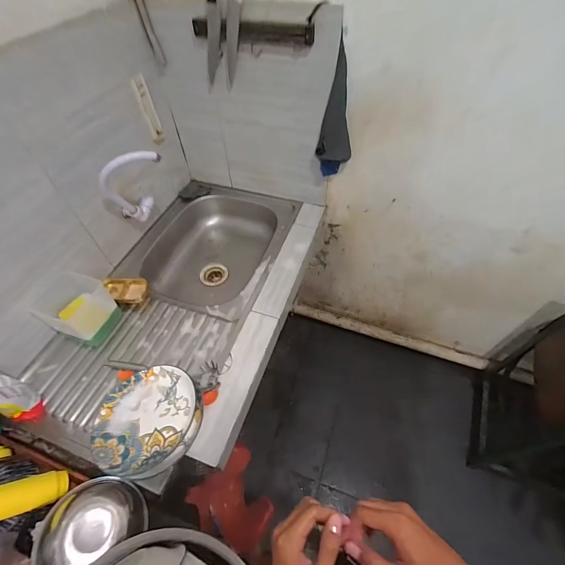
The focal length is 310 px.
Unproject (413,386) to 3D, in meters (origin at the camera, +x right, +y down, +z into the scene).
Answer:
(0.623, 0.493, 1.458)

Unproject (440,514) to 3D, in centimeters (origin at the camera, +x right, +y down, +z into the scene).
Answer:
(61.7, 90.3, 120.0)

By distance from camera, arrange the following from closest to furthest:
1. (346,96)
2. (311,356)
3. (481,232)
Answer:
(346,96) < (481,232) < (311,356)

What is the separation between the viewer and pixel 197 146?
1.174 m

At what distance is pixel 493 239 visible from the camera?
103.3 centimetres

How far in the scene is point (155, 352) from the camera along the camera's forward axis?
0.839m

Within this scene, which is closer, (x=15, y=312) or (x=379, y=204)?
(x=15, y=312)

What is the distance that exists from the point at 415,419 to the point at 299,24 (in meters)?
1.508

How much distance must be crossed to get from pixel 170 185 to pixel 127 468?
0.945m

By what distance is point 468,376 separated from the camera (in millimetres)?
1464

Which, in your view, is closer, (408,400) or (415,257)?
(415,257)

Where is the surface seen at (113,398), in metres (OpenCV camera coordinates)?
(-0.385, 0.264, 0.702)

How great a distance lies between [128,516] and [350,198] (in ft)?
3.472

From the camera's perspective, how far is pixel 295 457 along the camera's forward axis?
138.3 centimetres

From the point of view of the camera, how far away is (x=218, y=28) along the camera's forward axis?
2.701 feet

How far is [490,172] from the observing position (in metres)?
0.877

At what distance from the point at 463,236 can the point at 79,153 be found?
120.5 centimetres

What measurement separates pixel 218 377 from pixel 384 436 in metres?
0.980

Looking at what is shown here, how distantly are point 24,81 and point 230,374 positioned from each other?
0.804 metres

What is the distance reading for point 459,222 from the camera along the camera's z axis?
1024 millimetres

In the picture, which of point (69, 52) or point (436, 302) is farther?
point (436, 302)

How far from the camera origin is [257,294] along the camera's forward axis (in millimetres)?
942

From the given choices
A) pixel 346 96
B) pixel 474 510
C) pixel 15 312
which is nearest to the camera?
pixel 15 312
